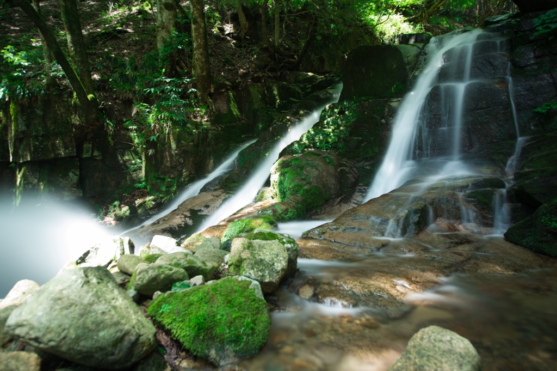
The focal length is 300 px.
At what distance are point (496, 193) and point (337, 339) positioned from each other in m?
4.77

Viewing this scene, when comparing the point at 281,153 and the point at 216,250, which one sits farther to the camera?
the point at 281,153

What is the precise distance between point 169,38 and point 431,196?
11389 millimetres

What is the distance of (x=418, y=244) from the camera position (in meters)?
4.61

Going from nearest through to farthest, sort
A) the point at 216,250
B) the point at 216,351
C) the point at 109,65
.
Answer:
the point at 216,351 < the point at 216,250 < the point at 109,65

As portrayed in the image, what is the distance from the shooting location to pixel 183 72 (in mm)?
12133

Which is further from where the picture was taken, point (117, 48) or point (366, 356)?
point (117, 48)

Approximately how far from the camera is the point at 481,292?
3.10 m

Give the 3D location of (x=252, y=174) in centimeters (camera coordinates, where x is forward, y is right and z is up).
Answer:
(964, -85, 37)

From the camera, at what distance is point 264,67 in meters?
14.9

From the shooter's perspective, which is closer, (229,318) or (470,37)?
(229,318)

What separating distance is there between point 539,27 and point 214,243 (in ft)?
31.8

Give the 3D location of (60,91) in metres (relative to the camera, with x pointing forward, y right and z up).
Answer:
(10.30, -7.50, 3.22)

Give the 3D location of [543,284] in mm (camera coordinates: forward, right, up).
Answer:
(3246, 2879, -1075)

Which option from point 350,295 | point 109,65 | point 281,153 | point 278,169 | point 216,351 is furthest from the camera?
point 109,65

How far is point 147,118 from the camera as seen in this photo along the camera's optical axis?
419 inches

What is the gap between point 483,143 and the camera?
7.52m

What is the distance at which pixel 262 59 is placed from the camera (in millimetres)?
14867

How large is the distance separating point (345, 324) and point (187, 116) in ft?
34.9

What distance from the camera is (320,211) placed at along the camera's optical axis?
725 cm

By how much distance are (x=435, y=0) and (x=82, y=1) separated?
18679mm

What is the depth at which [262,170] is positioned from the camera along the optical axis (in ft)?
31.9

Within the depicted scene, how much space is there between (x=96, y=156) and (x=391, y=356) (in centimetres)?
1222
